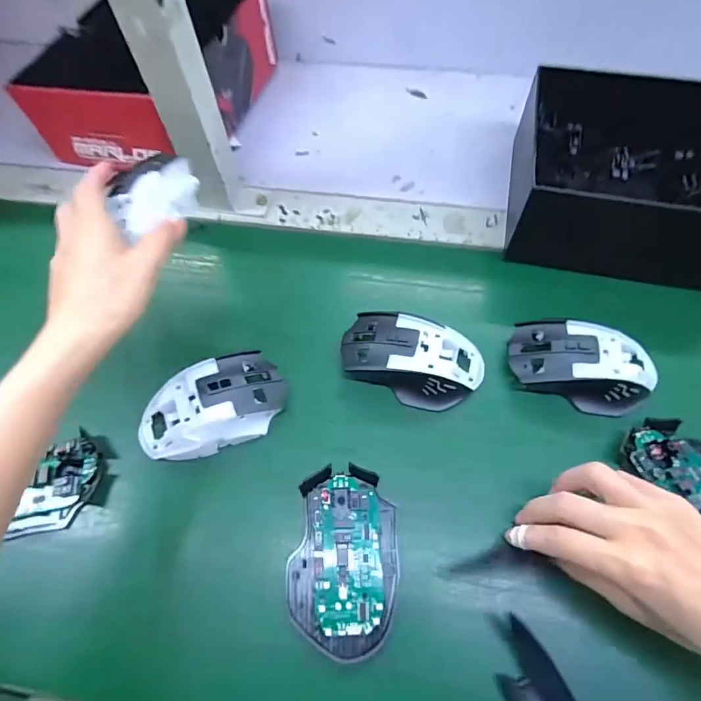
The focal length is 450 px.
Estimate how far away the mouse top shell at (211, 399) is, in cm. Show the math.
Opposite edges: (137, 436), (285, 381)
Physical span ~ 12.2 cm
Span in pixels = sqrt((285 - 137)**2 + (436 - 381)**2) = 158 px
Distance = focal length * physical span / span in pixels = 450 * 12.2 / 158 = 34.7 cm
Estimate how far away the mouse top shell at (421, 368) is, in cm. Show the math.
Opposite edges: (349, 327), (476, 390)
Physical span ~ 11.5 cm
Span in pixels = sqrt((476 - 349)**2 + (390 - 327)**2) = 142 px
Distance = focal length * physical span / span in pixels = 450 * 11.5 / 142 = 36.4 cm
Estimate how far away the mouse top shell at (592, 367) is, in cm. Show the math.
Opposite edges: (511, 335), (653, 392)
Physical span ~ 12.2 cm
Span in pixels = sqrt((653 - 511)**2 + (392 - 335)**2) = 153 px
Distance = focal length * physical span / span in pixels = 450 * 12.2 / 153 = 35.9 cm
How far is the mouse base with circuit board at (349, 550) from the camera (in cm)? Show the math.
Opposite edges: (349, 463), (349, 662)
Physical span ~ 13.7 cm
Span in pixels = 662 - 463 = 199 px
Distance = focal length * physical span / span in pixels = 450 * 13.7 / 199 = 31.0 cm
